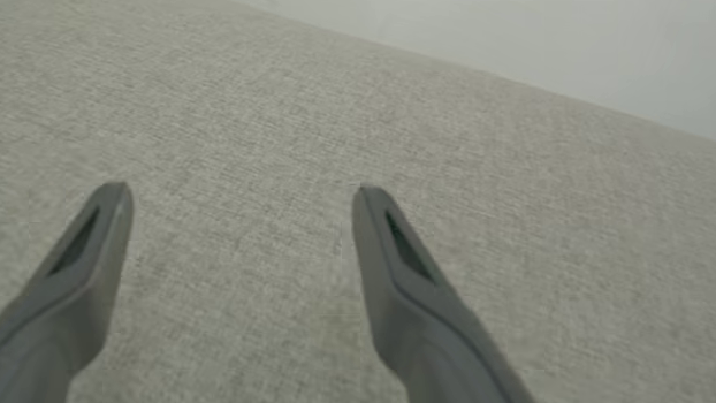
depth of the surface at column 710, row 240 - 19.4 centimetres
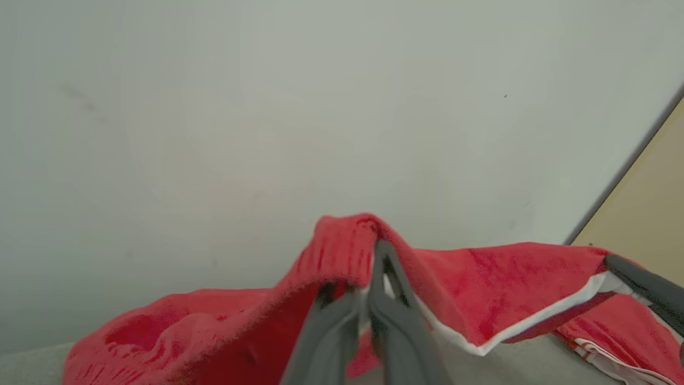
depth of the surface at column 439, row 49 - 45.0 centimetres
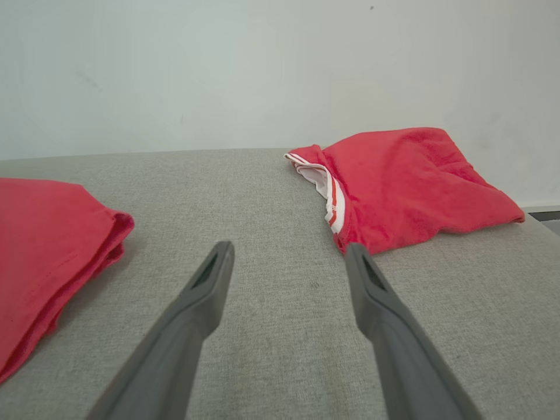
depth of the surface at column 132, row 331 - 16.8 centimetres
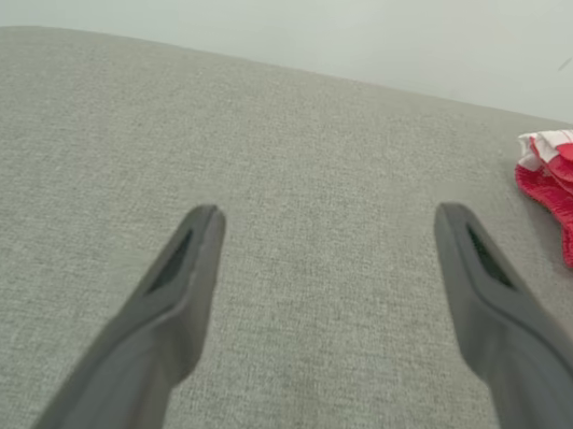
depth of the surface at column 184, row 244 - 9.8 centimetres
